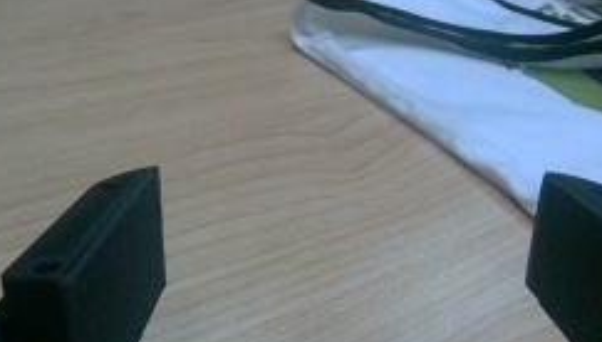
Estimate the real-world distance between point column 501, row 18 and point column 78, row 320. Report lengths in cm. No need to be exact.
31 cm
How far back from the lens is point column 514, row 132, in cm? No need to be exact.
23 cm
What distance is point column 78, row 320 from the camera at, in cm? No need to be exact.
7 cm
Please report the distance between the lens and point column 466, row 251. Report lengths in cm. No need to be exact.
18 cm
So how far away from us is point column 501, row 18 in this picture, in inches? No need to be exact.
13 in
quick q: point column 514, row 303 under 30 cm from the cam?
Yes
